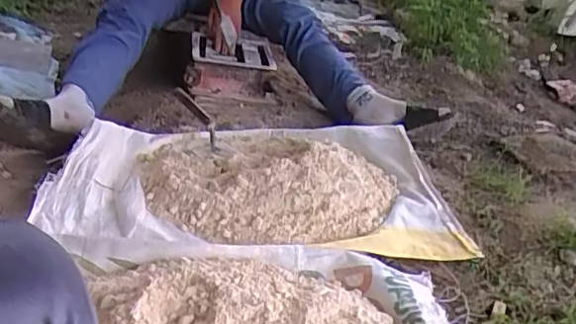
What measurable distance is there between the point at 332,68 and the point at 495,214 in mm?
620

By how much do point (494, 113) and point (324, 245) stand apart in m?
1.073

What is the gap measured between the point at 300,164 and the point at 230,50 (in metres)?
0.479

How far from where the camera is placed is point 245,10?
5.397ft

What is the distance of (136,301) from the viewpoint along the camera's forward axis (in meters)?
0.842

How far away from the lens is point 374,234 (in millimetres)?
1127

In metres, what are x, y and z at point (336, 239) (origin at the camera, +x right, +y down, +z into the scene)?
(0.094, 0.152, 1.137)

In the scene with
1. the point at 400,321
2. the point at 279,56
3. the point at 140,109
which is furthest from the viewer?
the point at 279,56

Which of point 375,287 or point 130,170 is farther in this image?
point 130,170

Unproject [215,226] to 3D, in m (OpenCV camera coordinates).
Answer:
(-0.138, 0.123, 1.102)

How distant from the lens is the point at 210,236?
3.595 feet

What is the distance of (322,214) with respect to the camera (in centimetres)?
114.3

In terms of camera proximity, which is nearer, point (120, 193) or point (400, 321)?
point (400, 321)

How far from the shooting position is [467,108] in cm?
193.0

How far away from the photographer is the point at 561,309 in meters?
1.017

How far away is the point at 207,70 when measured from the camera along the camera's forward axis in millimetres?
1577

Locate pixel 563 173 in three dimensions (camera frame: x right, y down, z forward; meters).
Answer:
(0.678, 0.028, 1.429)

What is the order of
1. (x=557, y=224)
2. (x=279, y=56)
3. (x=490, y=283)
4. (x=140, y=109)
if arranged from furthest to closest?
1. (x=279, y=56)
2. (x=140, y=109)
3. (x=557, y=224)
4. (x=490, y=283)

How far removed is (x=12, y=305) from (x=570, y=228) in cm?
117.9

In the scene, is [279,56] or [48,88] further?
[279,56]

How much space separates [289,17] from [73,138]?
74.8 centimetres

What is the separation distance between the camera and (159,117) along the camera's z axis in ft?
4.874

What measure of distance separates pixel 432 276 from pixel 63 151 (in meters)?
0.752
